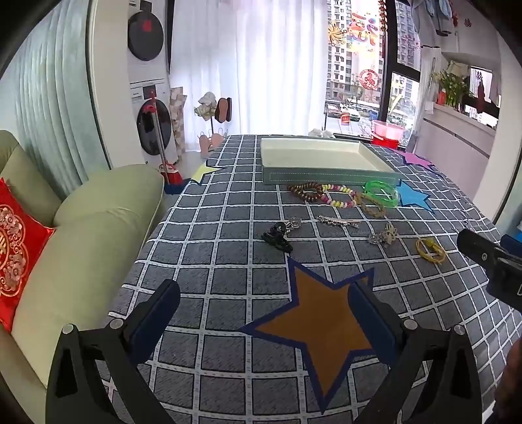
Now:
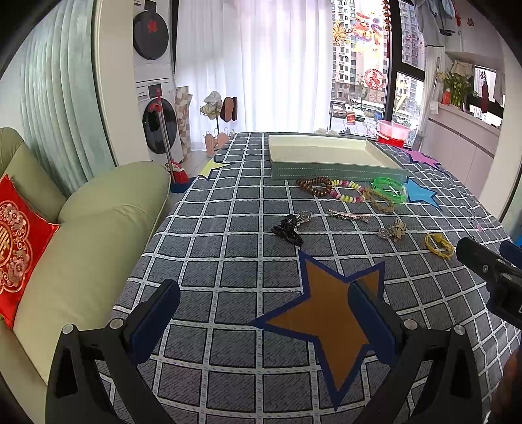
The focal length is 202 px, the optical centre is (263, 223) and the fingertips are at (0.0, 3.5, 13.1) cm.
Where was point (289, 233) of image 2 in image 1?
[278, 240]
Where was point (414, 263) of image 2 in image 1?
[404, 269]
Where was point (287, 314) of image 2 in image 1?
[276, 321]
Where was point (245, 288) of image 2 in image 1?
[234, 295]
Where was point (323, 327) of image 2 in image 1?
[311, 334]
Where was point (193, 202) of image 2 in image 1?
[185, 207]
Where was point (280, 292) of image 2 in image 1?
[268, 299]
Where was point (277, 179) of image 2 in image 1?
[268, 184]
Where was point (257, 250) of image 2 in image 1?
[247, 257]
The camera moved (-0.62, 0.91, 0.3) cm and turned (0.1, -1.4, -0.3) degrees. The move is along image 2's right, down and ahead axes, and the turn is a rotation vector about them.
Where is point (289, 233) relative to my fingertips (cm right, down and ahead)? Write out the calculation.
In image 1: (278, 240)
Lens distortion: small
Corrected for the turn = (278, 240) rotated by (-0.1, 1.4, 0.3) degrees = (283, 240)
Disparity in y = 240 − 233 = 7 px, too small to triangulate
Estimated depth ≈ 23.4 cm
Right of the camera = (x − centre x) × depth ÷ focal length = (289 − 263) × 23.4 ÷ 202 = 3.0 cm
Down from the camera = (y − centre y) × depth ÷ focal length = (233 − 223) × 23.4 ÷ 202 = 1.2 cm
From the fingertips = (right, down, depth) − fingertips = (3.0, 1.2, 23.4) − (0.0, 3.5, 13.1) = (3.0, -2.3, 10.3) cm
Between the fingers? no
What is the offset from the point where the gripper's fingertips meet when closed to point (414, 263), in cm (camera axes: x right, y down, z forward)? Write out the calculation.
In image 1: (404, 269)
Lens distortion: too large to triangulate
Estimated depth ≈ 19.7 cm
Right of the camera ≈ 18.9 cm
Down from the camera ≈ 5.1 cm
From the fingertips = (right, down, depth) − fingertips = (18.9, 5.1, 19.7) − (0.0, 3.5, 13.1) = (18.9, 1.6, 6.6) cm
Between the fingers? no
